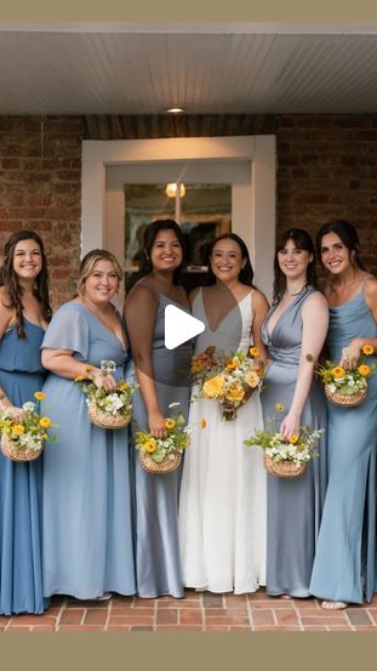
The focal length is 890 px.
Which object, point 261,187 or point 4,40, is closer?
point 4,40

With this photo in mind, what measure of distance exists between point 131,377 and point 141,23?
5.03 ft

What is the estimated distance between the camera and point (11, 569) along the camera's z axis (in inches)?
151

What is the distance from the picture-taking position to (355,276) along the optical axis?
4.16 metres

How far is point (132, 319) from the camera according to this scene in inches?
159

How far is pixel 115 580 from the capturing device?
13.3 ft

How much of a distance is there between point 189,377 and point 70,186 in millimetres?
2138

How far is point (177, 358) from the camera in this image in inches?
163

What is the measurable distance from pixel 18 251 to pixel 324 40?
5.52 feet

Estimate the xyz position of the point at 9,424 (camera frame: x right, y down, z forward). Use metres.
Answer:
(-0.73, 0.36, 3.63)

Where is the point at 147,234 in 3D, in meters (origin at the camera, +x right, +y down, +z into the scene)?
(-0.19, -0.47, 4.15)

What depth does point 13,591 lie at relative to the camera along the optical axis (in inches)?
152

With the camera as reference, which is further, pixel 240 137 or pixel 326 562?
pixel 240 137

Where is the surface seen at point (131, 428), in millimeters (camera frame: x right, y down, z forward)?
(-262, 430, 4100)

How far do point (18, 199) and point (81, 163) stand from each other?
0.48 meters

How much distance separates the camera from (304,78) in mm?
4784

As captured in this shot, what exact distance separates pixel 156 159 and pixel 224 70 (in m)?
1.21

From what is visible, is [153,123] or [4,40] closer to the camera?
[4,40]

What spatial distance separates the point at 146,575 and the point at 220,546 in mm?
367

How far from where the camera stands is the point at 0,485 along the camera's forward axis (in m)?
3.84

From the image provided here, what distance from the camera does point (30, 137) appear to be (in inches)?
229
